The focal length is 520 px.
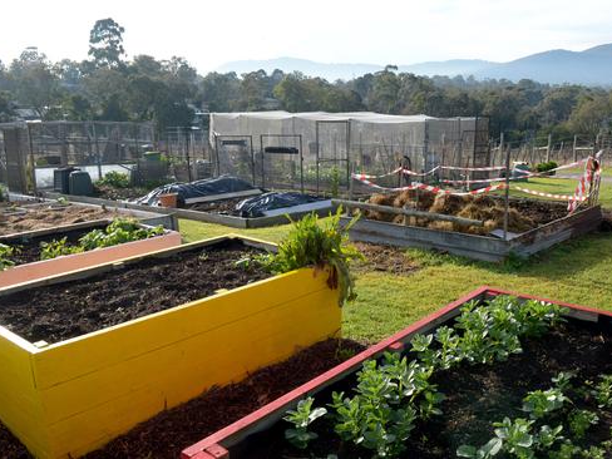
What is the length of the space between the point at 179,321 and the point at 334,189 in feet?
43.1

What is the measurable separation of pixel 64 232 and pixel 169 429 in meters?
4.88

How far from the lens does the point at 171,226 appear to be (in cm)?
885

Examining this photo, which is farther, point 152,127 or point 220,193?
point 152,127

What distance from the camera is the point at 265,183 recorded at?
20.0m

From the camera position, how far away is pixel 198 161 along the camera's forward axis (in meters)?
22.6

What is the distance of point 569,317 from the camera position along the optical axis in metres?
3.92

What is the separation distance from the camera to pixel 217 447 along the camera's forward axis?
2304mm

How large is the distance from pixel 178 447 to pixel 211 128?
21052 mm

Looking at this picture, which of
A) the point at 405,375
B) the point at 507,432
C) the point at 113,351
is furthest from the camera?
the point at 113,351

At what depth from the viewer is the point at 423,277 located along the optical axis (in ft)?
24.8

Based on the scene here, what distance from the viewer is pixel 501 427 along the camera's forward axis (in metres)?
2.61

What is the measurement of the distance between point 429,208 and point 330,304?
5.84 m

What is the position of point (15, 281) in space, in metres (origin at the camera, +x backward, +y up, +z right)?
(-5.68, -0.55, -3.04)

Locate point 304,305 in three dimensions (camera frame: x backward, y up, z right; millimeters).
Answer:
(-4727, -683, -14)

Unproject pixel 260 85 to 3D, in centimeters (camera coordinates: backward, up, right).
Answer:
(-8007, 2181, -689)

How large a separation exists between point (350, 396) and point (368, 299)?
11.9 feet

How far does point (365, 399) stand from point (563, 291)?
507 centimetres

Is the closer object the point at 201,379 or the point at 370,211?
the point at 201,379

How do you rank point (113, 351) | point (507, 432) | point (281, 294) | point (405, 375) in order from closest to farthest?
1. point (507, 432)
2. point (405, 375)
3. point (113, 351)
4. point (281, 294)

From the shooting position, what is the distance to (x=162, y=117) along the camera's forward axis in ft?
173

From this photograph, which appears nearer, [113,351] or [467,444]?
[467,444]

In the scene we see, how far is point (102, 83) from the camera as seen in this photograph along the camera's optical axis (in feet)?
214
